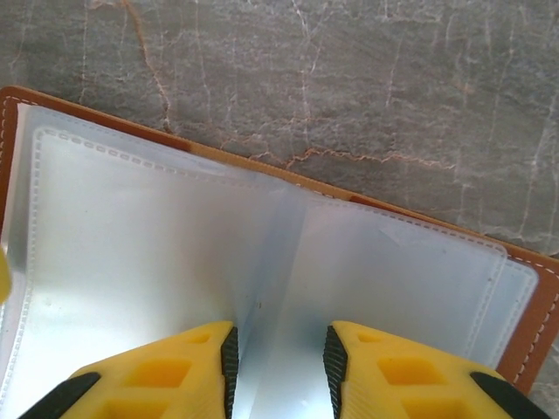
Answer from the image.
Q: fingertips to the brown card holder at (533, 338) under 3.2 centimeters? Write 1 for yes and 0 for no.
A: 0
